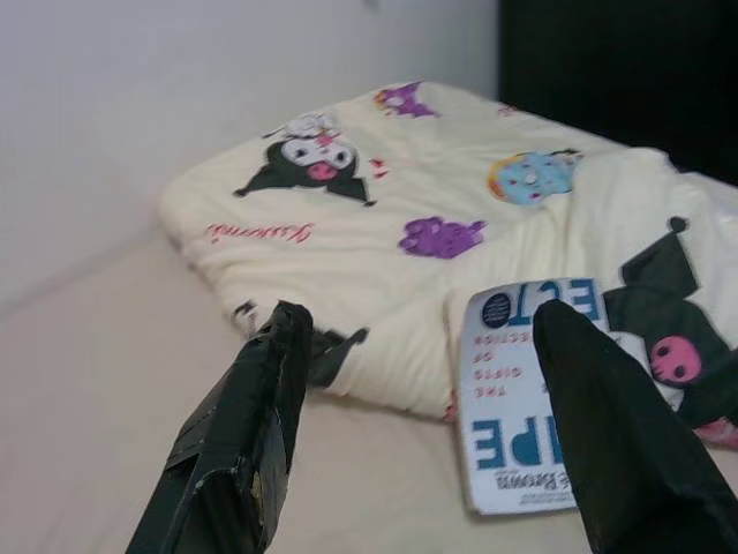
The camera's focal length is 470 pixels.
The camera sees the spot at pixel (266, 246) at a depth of 642 millimetres.
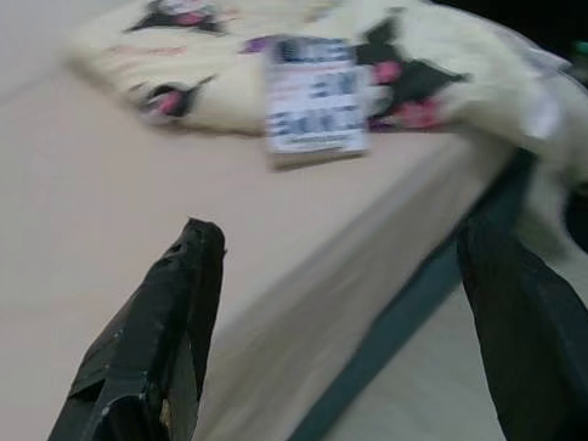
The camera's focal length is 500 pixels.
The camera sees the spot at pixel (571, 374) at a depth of 67 millimetres.
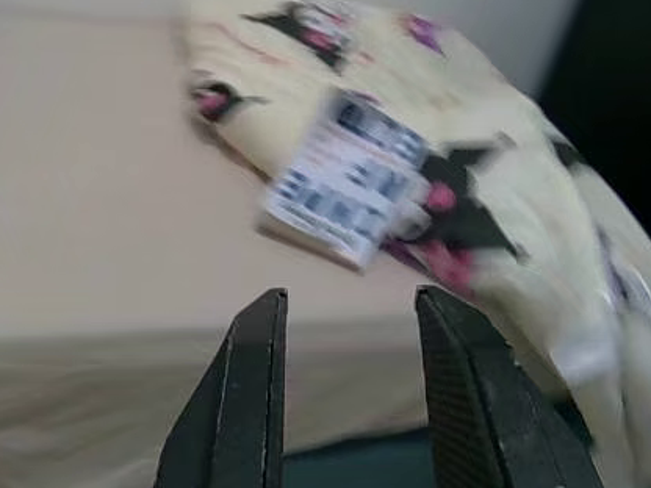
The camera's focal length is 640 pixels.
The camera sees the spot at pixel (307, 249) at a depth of 763 millimetres.
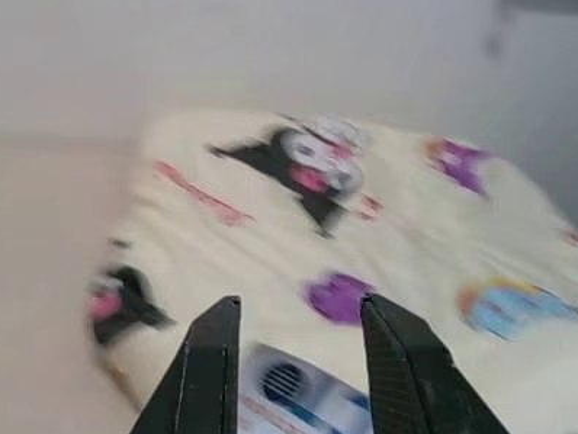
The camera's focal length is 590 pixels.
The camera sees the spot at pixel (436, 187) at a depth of 873 millimetres.
